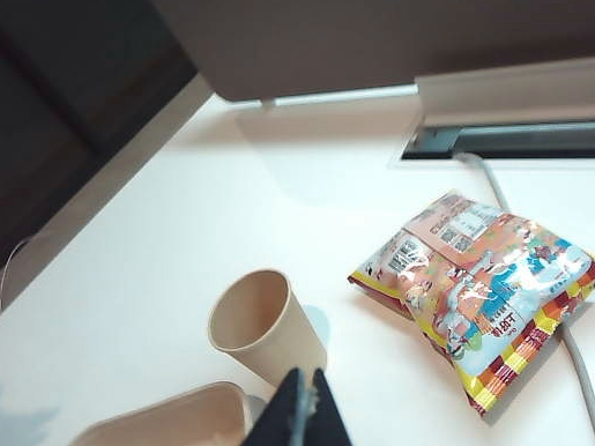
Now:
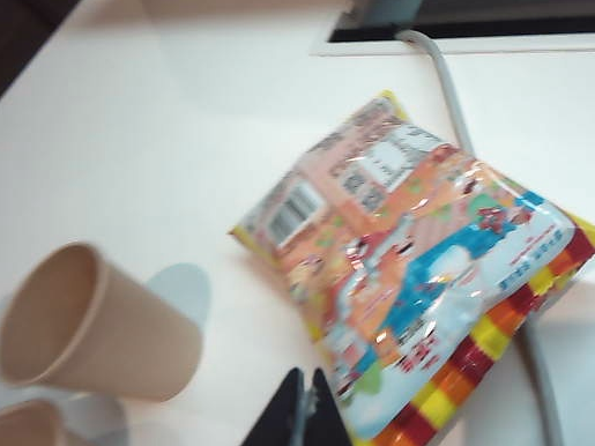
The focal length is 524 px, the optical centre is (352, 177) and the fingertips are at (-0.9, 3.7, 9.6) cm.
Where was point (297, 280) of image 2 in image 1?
[413, 295]
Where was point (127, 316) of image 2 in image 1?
[295, 320]
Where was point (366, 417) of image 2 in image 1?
[473, 364]
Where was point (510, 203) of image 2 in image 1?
[552, 244]
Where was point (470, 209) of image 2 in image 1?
[528, 247]
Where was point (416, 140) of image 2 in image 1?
[488, 211]
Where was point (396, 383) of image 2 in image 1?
[491, 343]
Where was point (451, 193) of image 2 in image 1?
[515, 238]
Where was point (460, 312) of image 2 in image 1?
[527, 304]
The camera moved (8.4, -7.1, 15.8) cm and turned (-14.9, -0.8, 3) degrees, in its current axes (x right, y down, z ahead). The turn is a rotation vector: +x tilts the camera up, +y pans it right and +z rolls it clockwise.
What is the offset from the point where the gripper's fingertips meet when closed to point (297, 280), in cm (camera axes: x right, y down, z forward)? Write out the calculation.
Same point in image 1: (413, 295)
Lens distortion: small
Without the rotation = (413, 295) rotated by (14.9, 0.8, -3) degrees = (421, 153)
Parallax in y = 153 - 280 = -127 px
Pixels from centre = 153 - 177 = -24 px
Depth = (focal length * move down - pixels from centre * move ahead) / parallax = (524 * (-7.1) - (-24) * 15.8) / (-127) = (-3720.4 - (-379.2)) / (-127) = -3341.2 / (-127) = 26.3 cm
Right of the camera = (x - centre x) * depth / focal length = (297 - 352) * 26.3 / 524 = -2.8 cm
Down from the camera = (y - centre y) * depth / focal length = (280 - 177) * 26.3 / 524 = 5.2 cm
From the fingertips = (right, down, depth) - fingertips = (-2.8, 5.2, 26.3) - (-0.9, 3.7, 9.6) = (-1.9, 1.5, 16.7) cm
Between the fingers? no
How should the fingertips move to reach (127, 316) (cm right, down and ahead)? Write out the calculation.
Same point in image 1: (295, 320)
Lens distortion: small
Without the rotation = (295, 320) rotated by (14.9, 0.8, -3) degrees = (308, 183)
Parallax in x = 308 - 127 = 181 px
Pixels from centre = 308 - 352 = -44 px
Depth = (focal length * move right - pixels from centre * move ahead) / parallax = (524 * 8.4 - (-44) * 15.8) / 181 = (4401.6 - (-695.2)) / 181 = 5096.8 / 181 = 28.2 cm
Right of the camera = (x - centre x) * depth / focal length = (127 - 352) * 28.2 / 524 = -12.1 cm
Down from the camera = (y - centre y) * depth / focal length = (316 - 177) * 28.2 / 524 = 7.5 cm
From the fingertips = (right, down, depth) - fingertips = (-12.1, 7.5, 28.2) - (-0.9, 3.7, 9.6) = (-11.2, 3.8, 18.6) cm
Between the fingers? no
